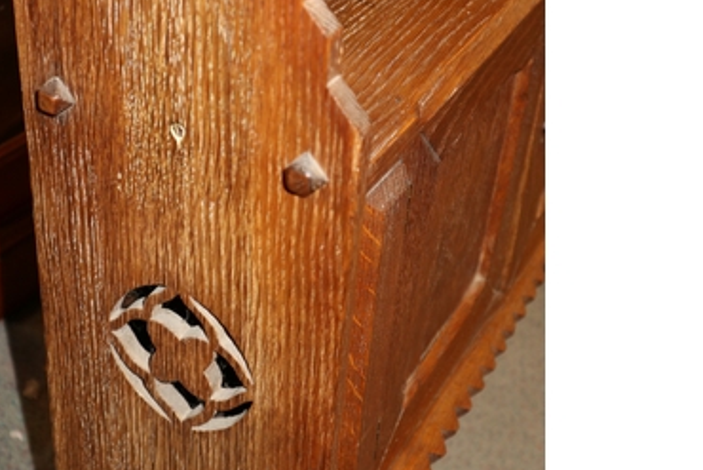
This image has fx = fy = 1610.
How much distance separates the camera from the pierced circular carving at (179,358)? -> 916 mm
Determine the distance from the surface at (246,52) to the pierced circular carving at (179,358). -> 202 mm
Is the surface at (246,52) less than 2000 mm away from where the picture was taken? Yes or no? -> yes
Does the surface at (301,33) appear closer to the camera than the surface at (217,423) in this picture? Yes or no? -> yes
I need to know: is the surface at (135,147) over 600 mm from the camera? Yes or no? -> yes
